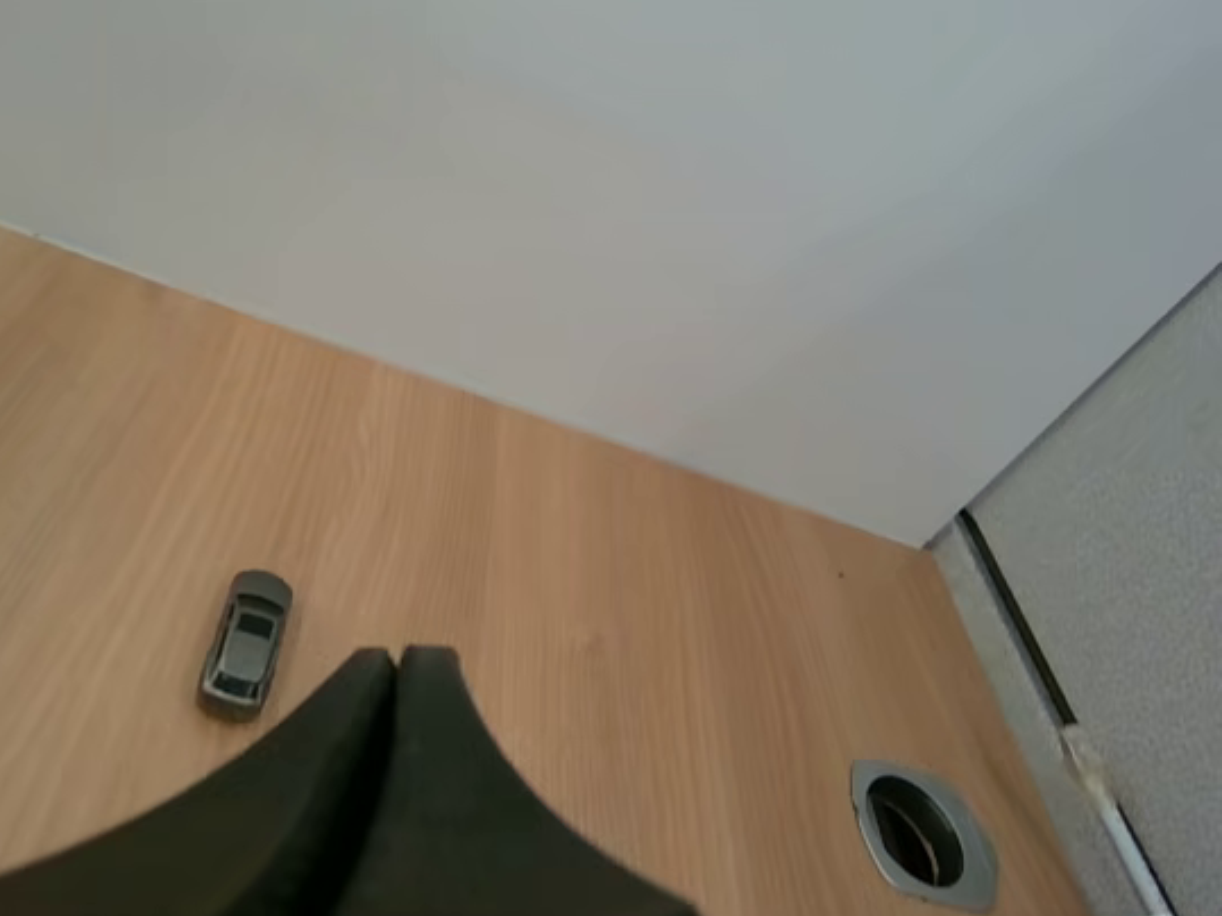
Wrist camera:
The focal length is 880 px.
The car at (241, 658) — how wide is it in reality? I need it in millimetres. About 24 millimetres, judging by the image.
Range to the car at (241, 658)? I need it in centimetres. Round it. It's roughly 33 centimetres from the lens.
